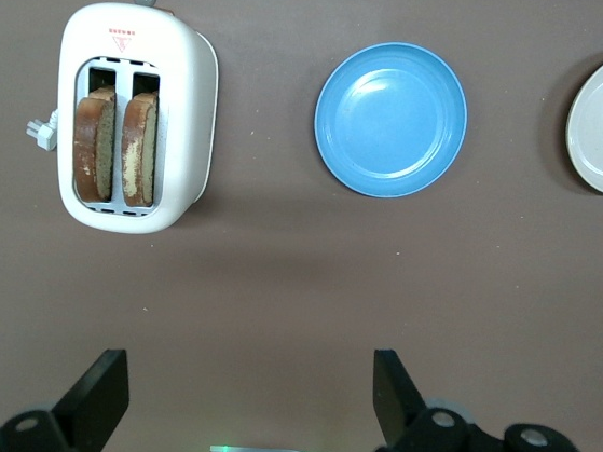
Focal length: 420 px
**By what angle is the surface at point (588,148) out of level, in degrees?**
3°

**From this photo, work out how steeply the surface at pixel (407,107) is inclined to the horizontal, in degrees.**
1°

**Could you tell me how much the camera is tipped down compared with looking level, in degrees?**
73°

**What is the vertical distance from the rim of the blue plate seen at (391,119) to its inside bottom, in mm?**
14 mm

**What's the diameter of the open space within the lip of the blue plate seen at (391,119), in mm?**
185 mm

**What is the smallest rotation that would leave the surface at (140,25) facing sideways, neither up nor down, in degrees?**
83°

